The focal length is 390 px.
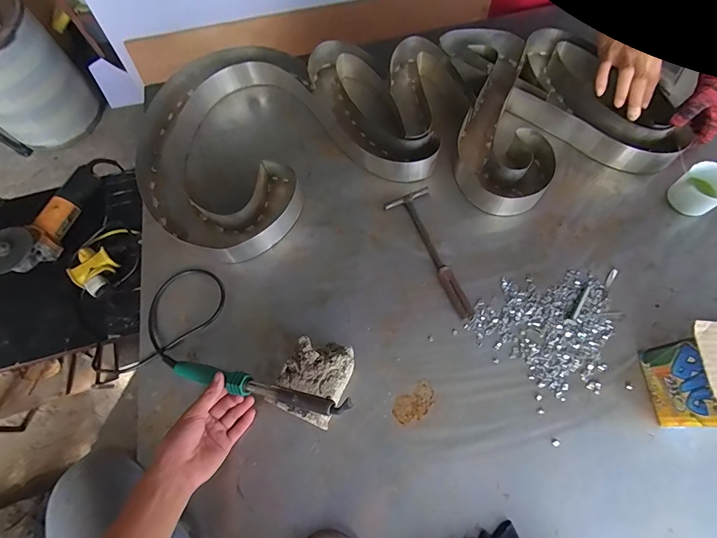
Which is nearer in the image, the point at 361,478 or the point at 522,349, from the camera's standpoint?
the point at 361,478

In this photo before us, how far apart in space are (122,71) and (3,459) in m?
1.566

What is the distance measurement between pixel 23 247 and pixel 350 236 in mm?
667

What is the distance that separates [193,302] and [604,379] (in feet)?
1.967

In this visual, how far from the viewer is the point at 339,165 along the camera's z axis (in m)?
0.687

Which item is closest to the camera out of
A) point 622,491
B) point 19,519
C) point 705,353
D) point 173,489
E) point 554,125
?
point 705,353

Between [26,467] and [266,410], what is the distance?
131.7cm

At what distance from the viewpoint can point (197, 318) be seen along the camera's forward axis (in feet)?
1.923

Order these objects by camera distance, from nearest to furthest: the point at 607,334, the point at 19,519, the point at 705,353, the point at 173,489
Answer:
1. the point at 705,353
2. the point at 173,489
3. the point at 607,334
4. the point at 19,519

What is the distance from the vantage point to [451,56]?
72.9 centimetres

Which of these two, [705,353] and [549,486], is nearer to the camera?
[705,353]

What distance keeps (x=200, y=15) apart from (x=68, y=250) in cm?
132.4

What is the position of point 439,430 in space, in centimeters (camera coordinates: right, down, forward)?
(10.8, 21.4, 52.1)

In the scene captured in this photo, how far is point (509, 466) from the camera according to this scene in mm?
501

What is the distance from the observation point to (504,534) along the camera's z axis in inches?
18.39

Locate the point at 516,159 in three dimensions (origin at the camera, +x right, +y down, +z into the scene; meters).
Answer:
(0.271, -0.187, 0.674)

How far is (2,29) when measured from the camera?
4.456ft

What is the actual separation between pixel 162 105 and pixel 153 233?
0.846ft

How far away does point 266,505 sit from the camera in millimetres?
495

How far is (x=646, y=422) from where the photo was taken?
519 millimetres

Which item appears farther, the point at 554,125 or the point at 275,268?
the point at 554,125

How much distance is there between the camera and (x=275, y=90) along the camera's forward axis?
0.749m

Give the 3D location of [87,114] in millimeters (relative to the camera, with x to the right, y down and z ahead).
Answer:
(-1195, -682, 1733)
